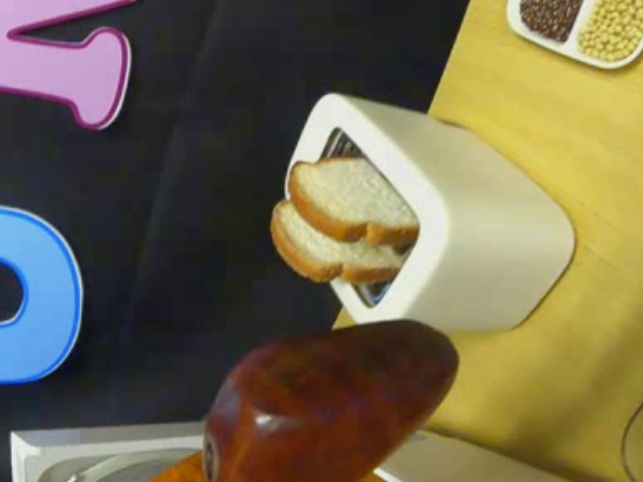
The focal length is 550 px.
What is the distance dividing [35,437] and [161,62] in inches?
16.66

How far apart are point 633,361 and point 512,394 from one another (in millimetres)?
133

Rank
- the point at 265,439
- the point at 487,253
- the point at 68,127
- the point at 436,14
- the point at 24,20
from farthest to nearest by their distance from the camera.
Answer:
the point at 436,14, the point at 68,127, the point at 24,20, the point at 487,253, the point at 265,439

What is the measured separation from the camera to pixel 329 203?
0.359 meters

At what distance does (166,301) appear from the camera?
25.28 inches

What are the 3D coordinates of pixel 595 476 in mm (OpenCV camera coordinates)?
(228, 217, 354)

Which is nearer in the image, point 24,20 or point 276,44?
point 24,20

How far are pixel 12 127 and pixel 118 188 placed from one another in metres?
0.142

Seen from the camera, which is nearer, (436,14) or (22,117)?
(22,117)

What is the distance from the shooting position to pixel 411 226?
35.6 cm

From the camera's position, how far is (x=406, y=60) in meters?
0.622

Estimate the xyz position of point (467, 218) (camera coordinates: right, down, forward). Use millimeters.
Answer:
(93, -15, 331)

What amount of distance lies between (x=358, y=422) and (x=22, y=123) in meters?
0.535

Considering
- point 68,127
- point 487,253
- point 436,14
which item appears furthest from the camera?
point 436,14

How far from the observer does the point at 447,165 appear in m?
0.373

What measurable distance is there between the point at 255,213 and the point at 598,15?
1.482ft

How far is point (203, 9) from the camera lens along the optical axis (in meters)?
0.500

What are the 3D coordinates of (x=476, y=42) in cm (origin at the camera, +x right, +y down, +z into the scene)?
(16.8, -23.2, 51.1)

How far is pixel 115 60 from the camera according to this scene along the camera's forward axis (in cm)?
49.1

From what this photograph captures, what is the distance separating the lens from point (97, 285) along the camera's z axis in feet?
1.950

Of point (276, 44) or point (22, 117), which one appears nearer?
point (22, 117)

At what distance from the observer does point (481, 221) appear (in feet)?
1.102
